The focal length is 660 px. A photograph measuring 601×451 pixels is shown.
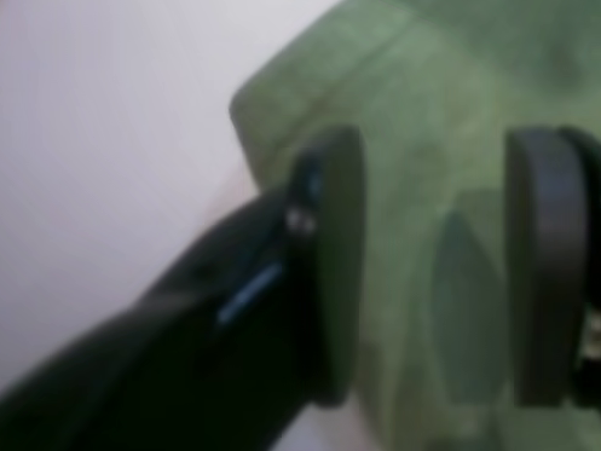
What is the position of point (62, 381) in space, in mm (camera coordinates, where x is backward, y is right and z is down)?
(-70, -22, 15)

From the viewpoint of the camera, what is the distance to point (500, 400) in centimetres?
13.7

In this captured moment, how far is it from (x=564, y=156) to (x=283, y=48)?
0.322ft

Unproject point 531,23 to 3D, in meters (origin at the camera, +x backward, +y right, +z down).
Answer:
(-0.145, 0.053, -0.047)

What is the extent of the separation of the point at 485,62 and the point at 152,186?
92 millimetres

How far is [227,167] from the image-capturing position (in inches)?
6.85

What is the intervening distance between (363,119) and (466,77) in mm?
27

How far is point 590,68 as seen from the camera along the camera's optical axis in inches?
5.43

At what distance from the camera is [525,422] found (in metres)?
0.134

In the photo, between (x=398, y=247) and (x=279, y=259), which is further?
(x=398, y=247)

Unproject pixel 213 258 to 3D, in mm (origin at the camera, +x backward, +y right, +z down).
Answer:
(-90, -11, 4)

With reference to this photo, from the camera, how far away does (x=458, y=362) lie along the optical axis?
0.142m

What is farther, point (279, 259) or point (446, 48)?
point (446, 48)

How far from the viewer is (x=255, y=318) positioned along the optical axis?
3.31 inches

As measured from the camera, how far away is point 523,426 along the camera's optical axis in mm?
135

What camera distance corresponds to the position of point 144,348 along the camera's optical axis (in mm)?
72

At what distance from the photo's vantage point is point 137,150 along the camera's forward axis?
7.35 inches

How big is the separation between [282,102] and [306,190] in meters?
0.076

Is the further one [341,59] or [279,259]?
[341,59]

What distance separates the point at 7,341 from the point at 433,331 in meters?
0.117

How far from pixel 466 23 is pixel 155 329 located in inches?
4.35
